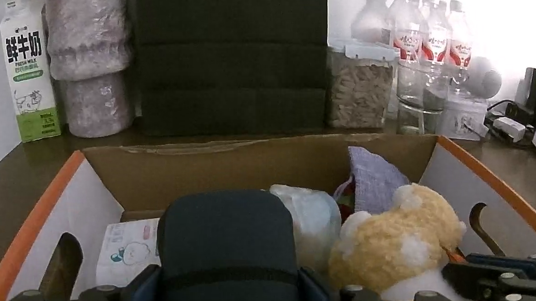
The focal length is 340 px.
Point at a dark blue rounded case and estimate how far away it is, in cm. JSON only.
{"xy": [227, 239], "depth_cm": 15.4}
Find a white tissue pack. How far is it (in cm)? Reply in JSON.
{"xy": [129, 253], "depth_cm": 19.7}
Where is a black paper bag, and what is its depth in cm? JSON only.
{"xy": [232, 19], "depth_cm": 40.2}
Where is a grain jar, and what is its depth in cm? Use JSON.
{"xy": [360, 88], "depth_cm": 45.2}
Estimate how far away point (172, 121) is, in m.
0.47
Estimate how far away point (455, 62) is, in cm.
47.9
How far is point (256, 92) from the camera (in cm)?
44.9
